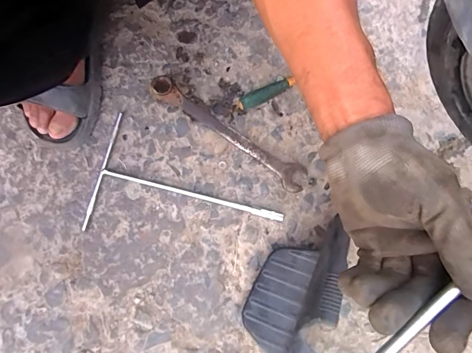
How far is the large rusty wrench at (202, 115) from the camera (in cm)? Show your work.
Opposite edges: (151, 81), (304, 182)
Physical size parallel to the image plane ~ 27.9 cm
Size in pixels = sqrt((304 - 151)**2 + (182 - 81)**2) = 183 px
Focal length ~ 360 px
Depth = focal length * physical size / size in pixels = 360 * 27.9 / 183 = 54.9 cm
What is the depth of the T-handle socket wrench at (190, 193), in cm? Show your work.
Opposite edges: (81, 227), (284, 217)
Physical size parallel to the image plane ~ 30.7 cm
Size in pixels = sqrt((284 - 81)**2 + (227 - 217)**2) = 203 px
Depth = focal length * physical size / size in pixels = 360 * 30.7 / 203 = 54.4 cm
